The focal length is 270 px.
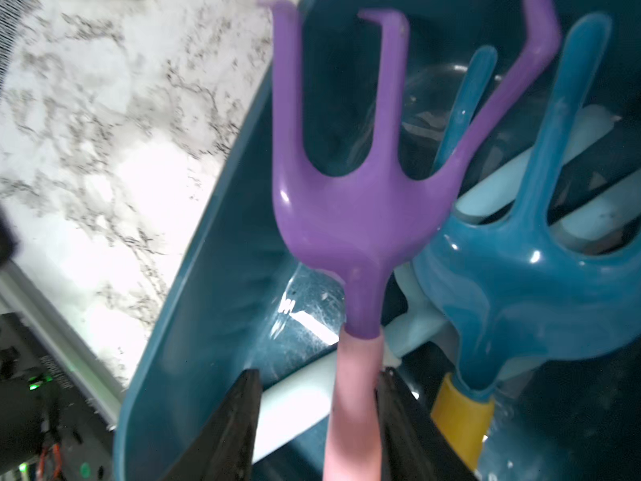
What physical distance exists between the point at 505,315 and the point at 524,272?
0.015m

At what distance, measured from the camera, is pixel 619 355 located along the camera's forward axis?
0.102 metres

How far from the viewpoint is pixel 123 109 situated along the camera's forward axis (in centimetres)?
21.7

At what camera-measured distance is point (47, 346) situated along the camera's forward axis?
0.242 metres

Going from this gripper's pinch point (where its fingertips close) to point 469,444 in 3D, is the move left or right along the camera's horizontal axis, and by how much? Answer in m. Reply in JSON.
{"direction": "right", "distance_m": 0.050}

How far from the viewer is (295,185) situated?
0.077 metres

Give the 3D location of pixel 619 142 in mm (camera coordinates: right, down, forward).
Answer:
(109, -33, 99)

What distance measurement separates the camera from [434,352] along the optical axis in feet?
0.412

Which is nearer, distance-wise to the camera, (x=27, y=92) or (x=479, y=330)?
(x=479, y=330)

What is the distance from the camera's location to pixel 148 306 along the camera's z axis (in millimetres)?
201

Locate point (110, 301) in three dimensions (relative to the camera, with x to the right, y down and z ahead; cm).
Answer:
(-17.0, 4.6, 21.7)

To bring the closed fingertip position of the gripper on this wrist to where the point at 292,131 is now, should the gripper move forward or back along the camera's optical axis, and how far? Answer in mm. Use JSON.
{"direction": "back", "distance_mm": 22}

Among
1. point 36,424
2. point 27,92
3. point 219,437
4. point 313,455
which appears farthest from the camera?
point 27,92

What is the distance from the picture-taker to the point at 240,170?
0.086 meters

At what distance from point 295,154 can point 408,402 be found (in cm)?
7.3

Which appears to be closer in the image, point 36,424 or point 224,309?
point 224,309

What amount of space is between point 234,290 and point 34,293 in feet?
0.909

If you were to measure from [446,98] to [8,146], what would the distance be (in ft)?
1.408

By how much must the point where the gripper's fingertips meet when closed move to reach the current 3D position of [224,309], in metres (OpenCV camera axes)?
(-0.042, -0.020, 0.025)

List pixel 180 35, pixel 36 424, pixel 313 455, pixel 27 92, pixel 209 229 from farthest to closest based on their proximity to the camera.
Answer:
pixel 27 92, pixel 36 424, pixel 180 35, pixel 313 455, pixel 209 229

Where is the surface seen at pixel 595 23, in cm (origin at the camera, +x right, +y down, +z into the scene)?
(7.6, -5.6, 7.4)

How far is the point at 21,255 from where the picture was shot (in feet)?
0.883

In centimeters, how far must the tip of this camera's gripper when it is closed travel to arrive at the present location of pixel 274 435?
5.3

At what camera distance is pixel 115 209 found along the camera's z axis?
21.9 cm

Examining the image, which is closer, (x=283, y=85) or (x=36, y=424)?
(x=283, y=85)

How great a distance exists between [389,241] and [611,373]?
0.101 m
